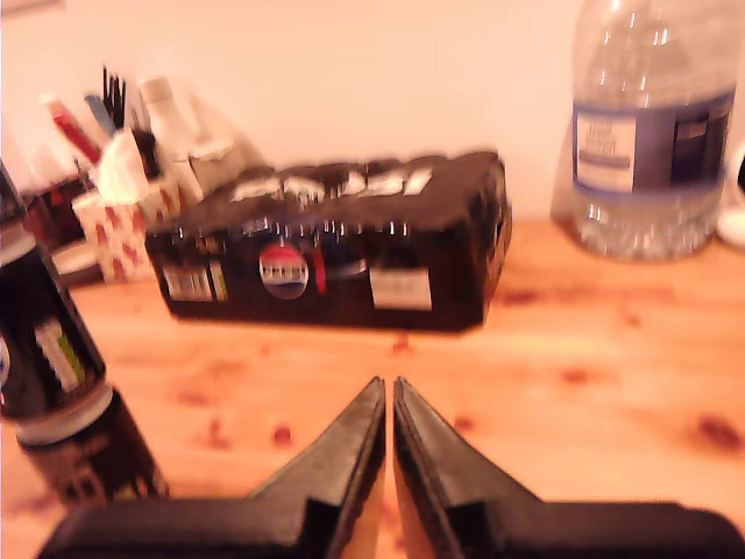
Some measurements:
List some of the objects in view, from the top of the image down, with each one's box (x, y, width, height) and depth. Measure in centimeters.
- large clear water bottle: [574, 0, 171, 260]; 49.9 cm
- red-handled utensil: [42, 97, 59, 68]; 78.0 cm
- black soda can pack: [146, 151, 366, 180]; 48.8 cm
- tissue box: [73, 176, 114, 106]; 75.7 cm
- black soda can: [0, 224, 105, 198]; 31.2 cm
- black soda can: [17, 384, 152, 124]; 33.7 cm

